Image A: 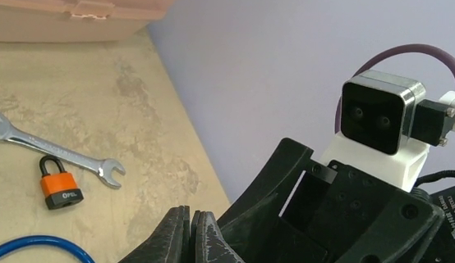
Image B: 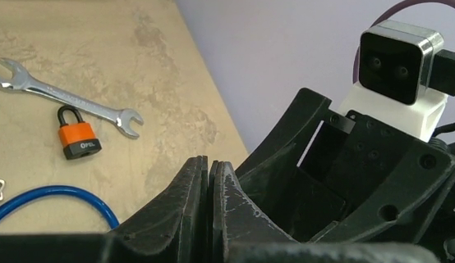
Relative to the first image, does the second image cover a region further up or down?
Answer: Down
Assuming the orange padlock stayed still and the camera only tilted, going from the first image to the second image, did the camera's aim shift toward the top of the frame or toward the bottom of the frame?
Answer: Toward the bottom of the frame
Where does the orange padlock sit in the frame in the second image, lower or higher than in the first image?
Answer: Higher
